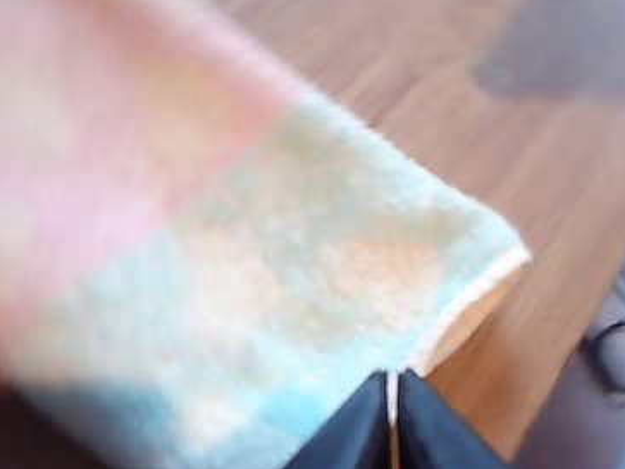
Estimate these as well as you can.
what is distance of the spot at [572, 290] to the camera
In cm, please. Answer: 23.8 cm
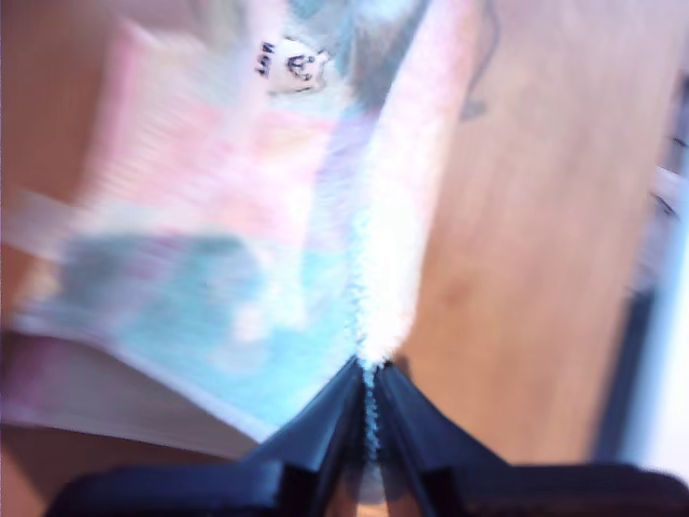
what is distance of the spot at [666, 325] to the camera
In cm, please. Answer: 29.4 cm
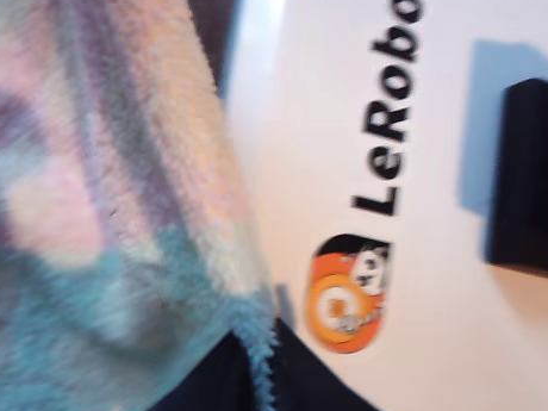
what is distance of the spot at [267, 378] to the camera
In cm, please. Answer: 11.6 cm
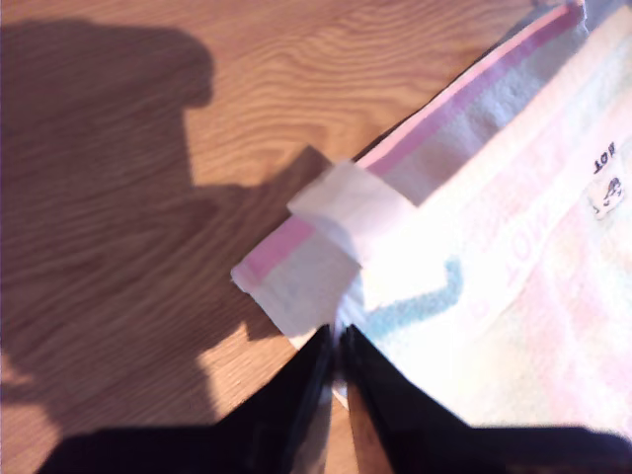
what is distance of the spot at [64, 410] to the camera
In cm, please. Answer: 17.7 cm
